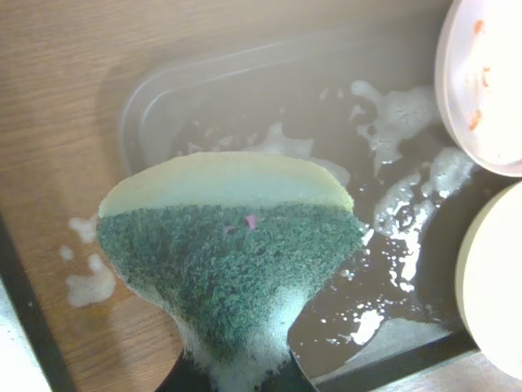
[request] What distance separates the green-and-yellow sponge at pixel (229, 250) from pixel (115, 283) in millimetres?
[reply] 221
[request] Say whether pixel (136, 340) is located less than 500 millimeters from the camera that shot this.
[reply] yep
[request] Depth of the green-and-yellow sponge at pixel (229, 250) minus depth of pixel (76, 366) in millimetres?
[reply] -191
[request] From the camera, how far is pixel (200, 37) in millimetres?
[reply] 243
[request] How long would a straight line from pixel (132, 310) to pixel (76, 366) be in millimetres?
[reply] 62
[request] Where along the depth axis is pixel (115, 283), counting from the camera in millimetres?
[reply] 259
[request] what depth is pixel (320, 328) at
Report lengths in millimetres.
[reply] 305
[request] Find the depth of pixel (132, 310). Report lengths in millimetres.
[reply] 266
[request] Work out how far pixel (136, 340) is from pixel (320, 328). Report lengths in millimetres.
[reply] 152
